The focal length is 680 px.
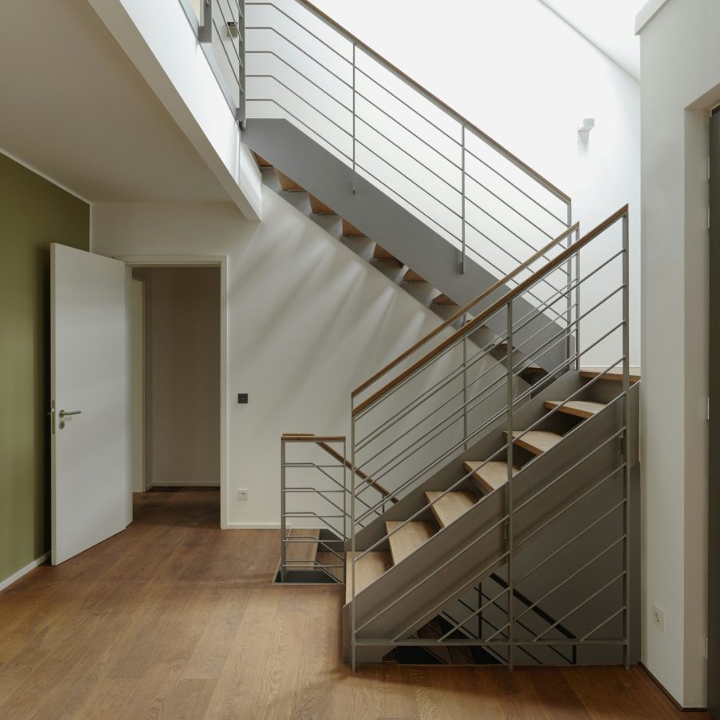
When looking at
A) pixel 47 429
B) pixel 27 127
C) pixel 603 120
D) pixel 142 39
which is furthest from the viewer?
pixel 603 120

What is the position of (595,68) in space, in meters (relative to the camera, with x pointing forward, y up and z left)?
(5.55, 2.39, -1.94)

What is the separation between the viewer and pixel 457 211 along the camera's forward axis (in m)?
5.59

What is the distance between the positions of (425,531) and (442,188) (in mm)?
3024

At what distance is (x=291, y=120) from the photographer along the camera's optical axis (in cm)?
560

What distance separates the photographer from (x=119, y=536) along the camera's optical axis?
17.0ft

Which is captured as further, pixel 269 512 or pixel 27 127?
pixel 269 512

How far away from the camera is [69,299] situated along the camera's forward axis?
4627 millimetres

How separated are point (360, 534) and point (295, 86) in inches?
145

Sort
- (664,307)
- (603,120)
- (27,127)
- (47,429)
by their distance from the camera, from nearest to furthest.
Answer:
(664,307) < (27,127) < (47,429) < (603,120)

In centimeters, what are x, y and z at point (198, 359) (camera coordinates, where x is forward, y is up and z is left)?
(745, 1, 178)

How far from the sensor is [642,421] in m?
2.94

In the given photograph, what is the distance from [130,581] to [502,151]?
352 cm

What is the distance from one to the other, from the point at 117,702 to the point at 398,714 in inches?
43.8

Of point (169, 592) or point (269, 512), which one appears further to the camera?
point (269, 512)

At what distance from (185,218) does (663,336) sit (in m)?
3.90

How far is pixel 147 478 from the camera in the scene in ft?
23.5

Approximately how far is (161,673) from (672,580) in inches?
85.2

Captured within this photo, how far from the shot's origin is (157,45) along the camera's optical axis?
7.97 ft

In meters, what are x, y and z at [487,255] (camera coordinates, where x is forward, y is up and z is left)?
(5.50, 0.85, -1.04)

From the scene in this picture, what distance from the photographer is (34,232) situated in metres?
4.48

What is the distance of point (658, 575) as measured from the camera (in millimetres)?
2790

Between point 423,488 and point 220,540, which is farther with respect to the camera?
point 220,540
